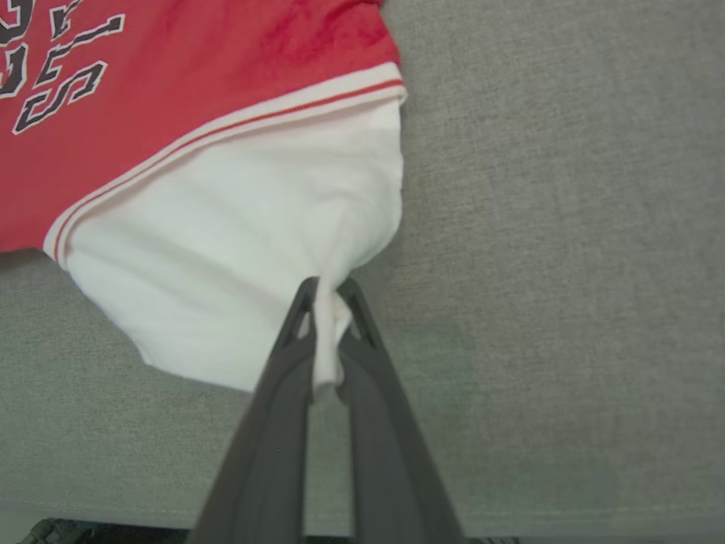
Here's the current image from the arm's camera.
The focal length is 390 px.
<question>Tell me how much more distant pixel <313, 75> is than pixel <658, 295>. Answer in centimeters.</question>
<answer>My estimate is 2.3 centimetres.</answer>
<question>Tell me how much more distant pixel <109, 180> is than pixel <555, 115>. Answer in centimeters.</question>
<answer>My estimate is 2.7 centimetres.</answer>
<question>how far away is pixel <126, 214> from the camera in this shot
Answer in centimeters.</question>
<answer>Around 17.3 centimetres.</answer>
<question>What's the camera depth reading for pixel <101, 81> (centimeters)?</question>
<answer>The camera is 19.3 centimetres from pixel <101, 81>.</answer>
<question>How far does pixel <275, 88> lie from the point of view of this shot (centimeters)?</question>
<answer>The camera is 16.7 centimetres from pixel <275, 88>.</answer>
